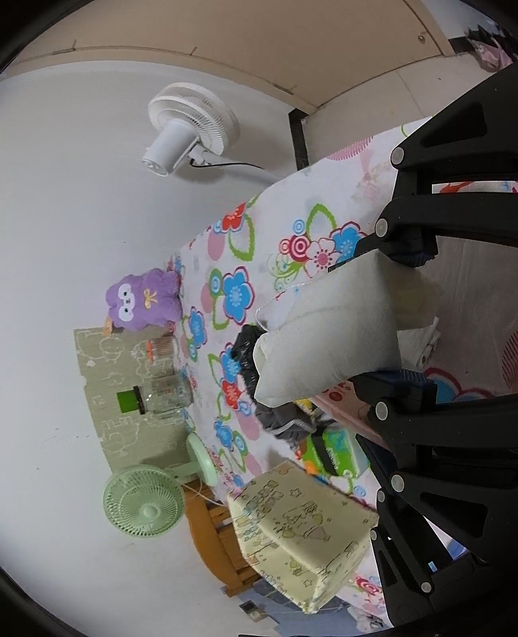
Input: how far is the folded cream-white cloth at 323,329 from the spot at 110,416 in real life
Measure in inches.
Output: 28.5 in
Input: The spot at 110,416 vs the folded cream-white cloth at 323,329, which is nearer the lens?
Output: The folded cream-white cloth at 323,329
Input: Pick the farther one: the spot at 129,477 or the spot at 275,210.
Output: The spot at 129,477
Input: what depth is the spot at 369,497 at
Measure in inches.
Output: 7.7 in
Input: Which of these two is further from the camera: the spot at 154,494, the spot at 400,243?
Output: The spot at 154,494
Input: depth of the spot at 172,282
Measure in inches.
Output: 20.8 in
